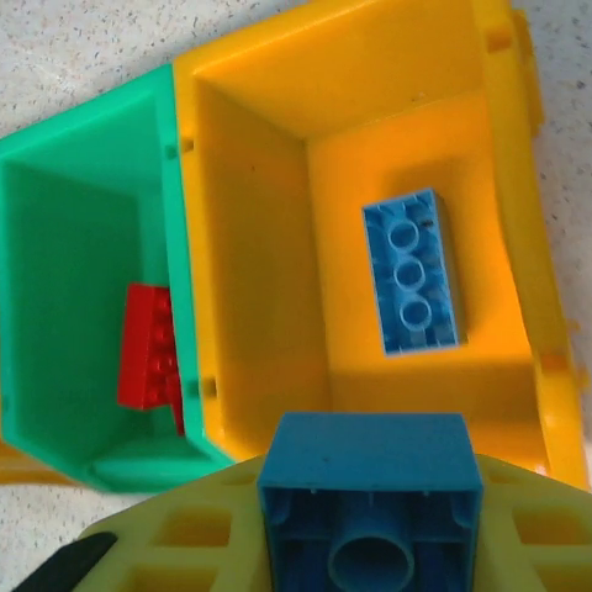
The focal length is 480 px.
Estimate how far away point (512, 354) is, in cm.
20.0
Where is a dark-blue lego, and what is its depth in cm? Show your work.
Position in the image: (370, 475)
Edges: (260, 501), (481, 501)
Apparent size = 481 - 260 = 221 px
True size ≈ 2.9 cm
Depth = focal length * true size / apparent size = 480 * 2.9 / 221 = 6.3 cm
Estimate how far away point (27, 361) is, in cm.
22.2
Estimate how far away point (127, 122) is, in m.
0.203
